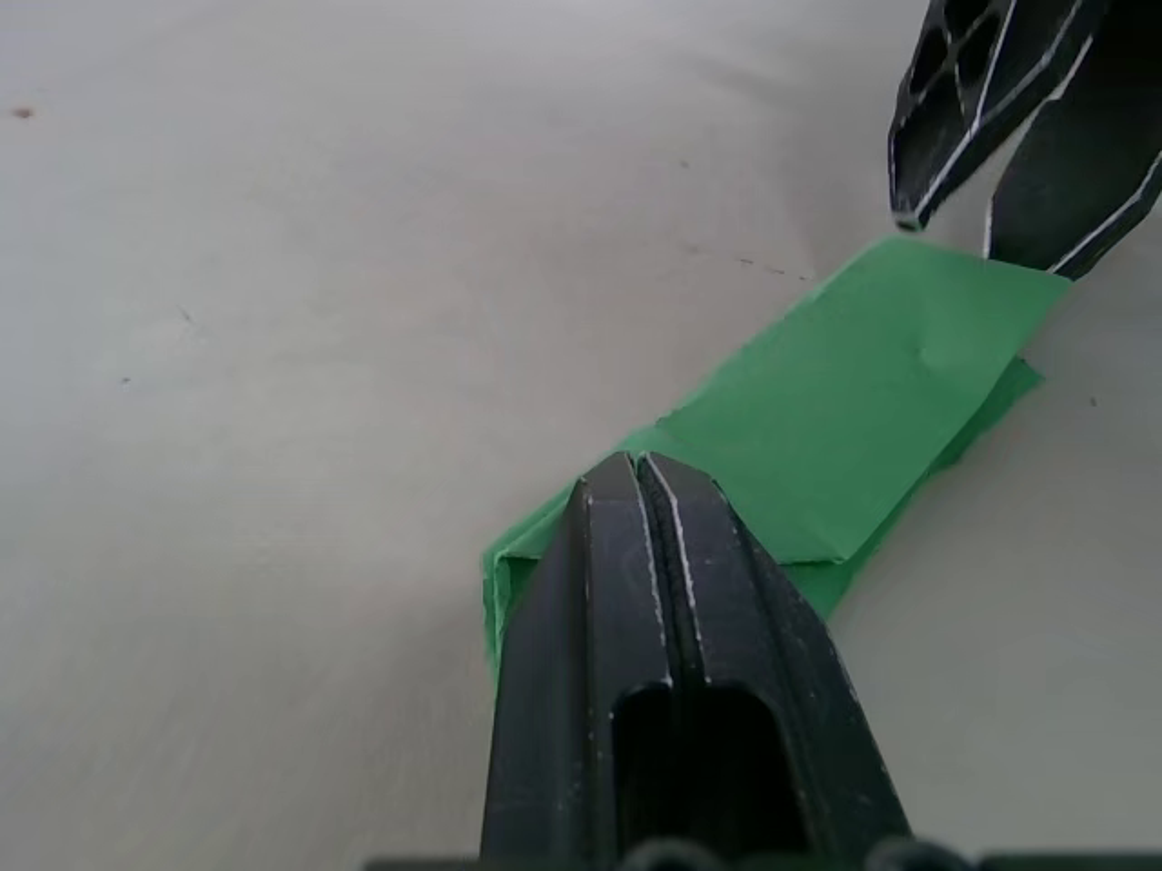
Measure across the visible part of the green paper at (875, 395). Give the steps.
Real size: about 3.9 cm
Opposite edges: (787, 316), (950, 463)
Size in pixels = sqrt((950 - 787)^2 + (463 - 316)^2) = 219 px
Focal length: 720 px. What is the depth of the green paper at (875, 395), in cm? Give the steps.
Depth = focal length * real size / size in pixels = 720 * 3.9 / 219 = 12.8 cm
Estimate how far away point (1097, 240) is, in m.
0.12
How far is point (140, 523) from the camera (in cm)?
10.6
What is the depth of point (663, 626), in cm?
6.2
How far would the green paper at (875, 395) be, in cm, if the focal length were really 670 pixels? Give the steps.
Depth = focal length * real size / size in pixels = 670 * 3.9 / 219 = 11.9 cm
